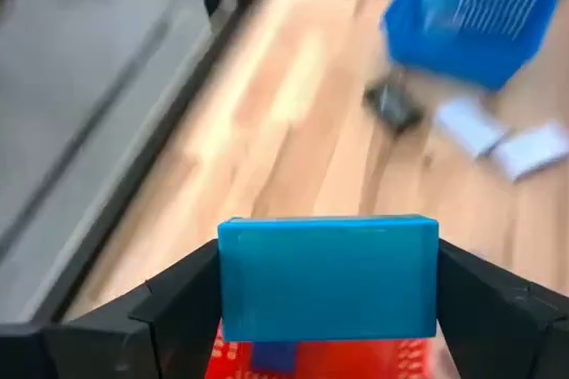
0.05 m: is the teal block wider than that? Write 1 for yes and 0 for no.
0
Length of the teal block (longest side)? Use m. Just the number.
0.059
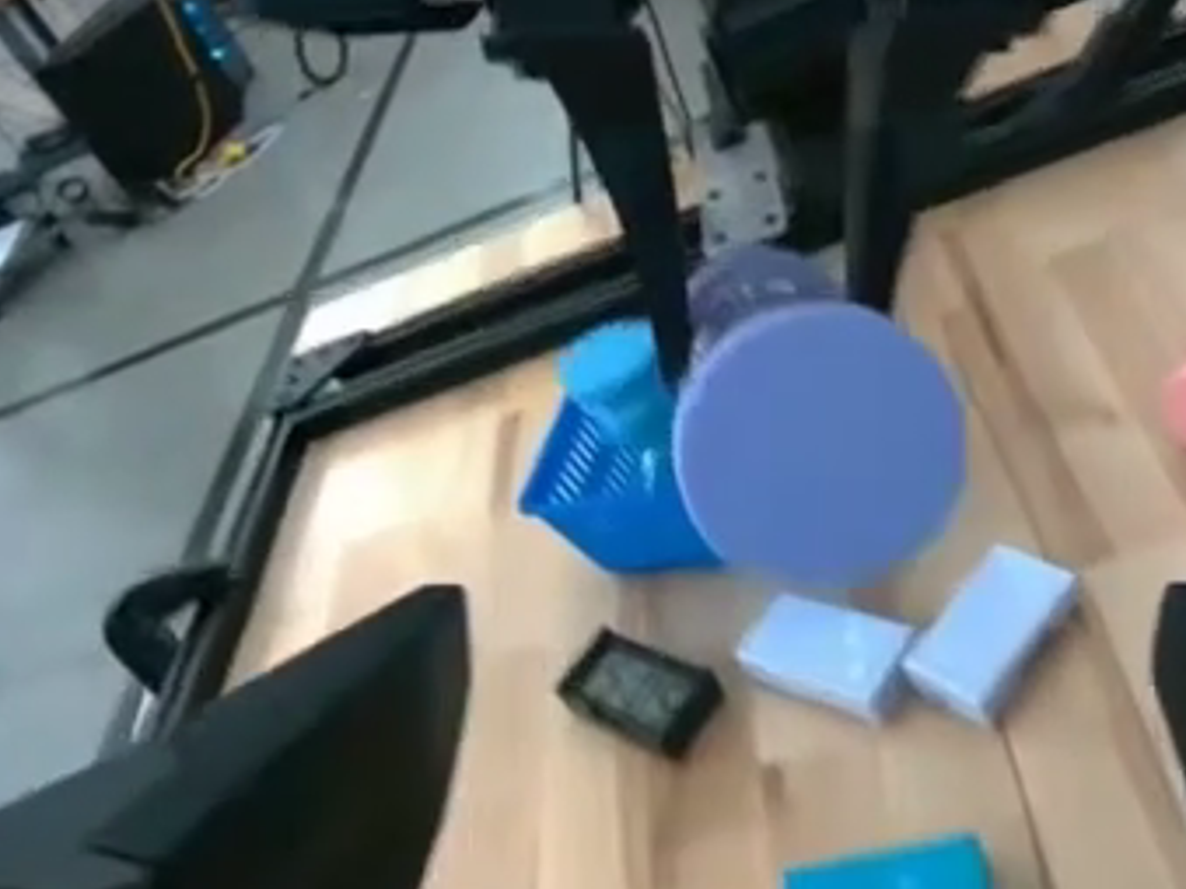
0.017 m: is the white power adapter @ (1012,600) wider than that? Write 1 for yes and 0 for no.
1
